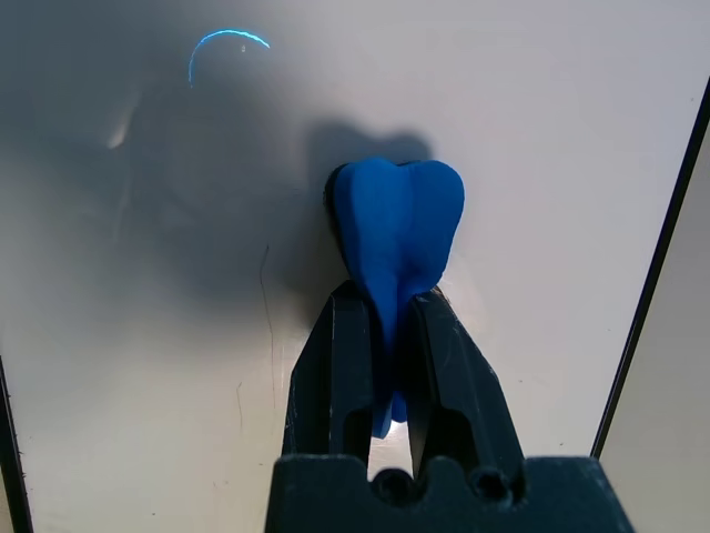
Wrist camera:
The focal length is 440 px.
**Please report the distance between the lens and the blue eraser at pixel column 397, row 222. Answer in cm. Reply in plain English.**
Measured from the camera, the blue eraser at pixel column 397, row 222 is 11.1 centimeters away.

**From where this photo was taken, how far away is the spot at pixel column 181, row 514, in cm? Reply in plain English.**
The distance between the lens and the spot at pixel column 181, row 514 is 14.7 centimeters.

**Next, the distance between the spot at pixel column 181, row 514 and the blue eraser at pixel column 397, row 222. Answer in cm. Reply in plain English.**
The spot at pixel column 181, row 514 and the blue eraser at pixel column 397, row 222 sit about 12.4 centimeters from each other.

**For this image, determine the depth of the spot at pixel column 68, row 378. Answer in cm. Reply in plain English.**
The camera is separated from the spot at pixel column 68, row 378 by 11.7 centimeters.

